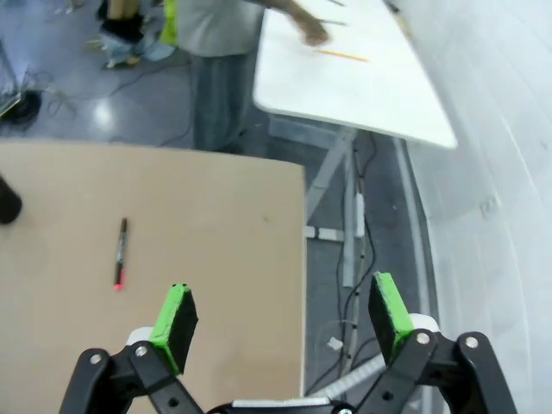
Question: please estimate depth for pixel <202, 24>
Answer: I'd estimate 87.0 cm.

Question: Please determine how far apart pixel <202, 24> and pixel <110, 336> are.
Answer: They're about 92.6 cm apart.

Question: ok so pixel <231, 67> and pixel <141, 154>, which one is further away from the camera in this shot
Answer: Pixel <231, 67>, I'd say.

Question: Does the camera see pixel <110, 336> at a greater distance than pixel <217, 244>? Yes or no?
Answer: No

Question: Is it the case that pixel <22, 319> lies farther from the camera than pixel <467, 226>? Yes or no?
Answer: No

